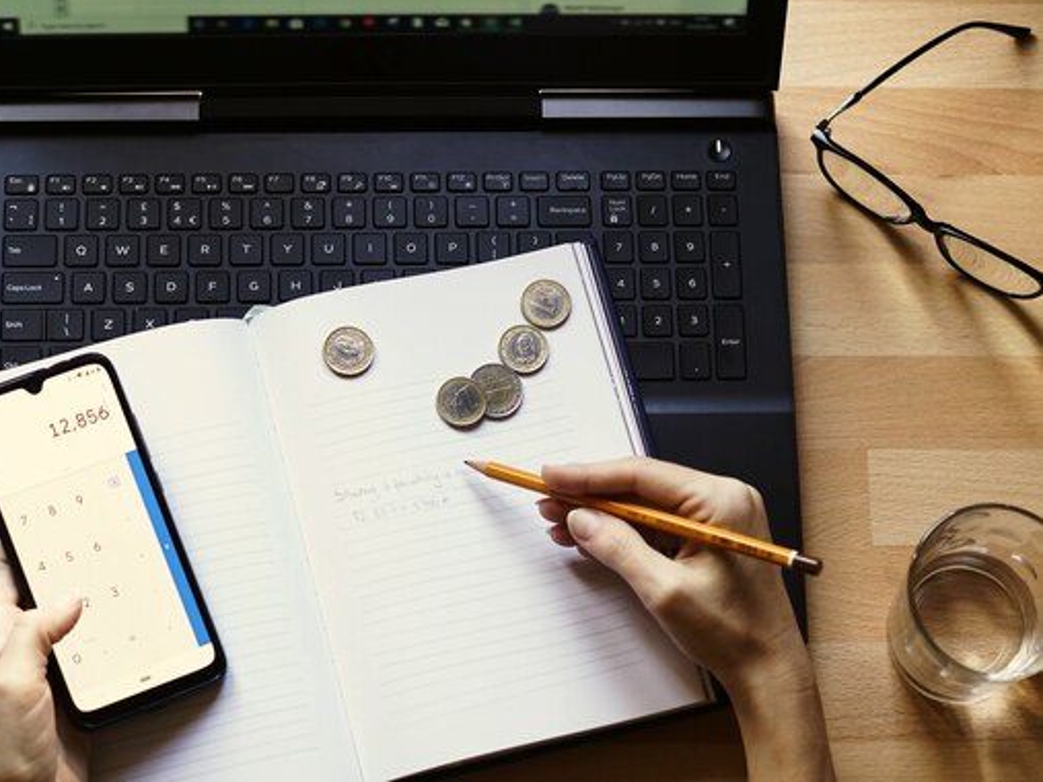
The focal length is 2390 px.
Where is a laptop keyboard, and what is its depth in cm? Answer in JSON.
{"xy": [363, 237], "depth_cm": 112.5}
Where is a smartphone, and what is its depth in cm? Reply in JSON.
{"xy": [93, 536], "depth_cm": 104.5}
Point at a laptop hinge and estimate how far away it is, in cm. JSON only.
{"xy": [87, 110], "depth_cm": 113.9}
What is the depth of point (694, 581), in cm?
103.3
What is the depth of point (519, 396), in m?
1.081
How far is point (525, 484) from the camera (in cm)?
105.2
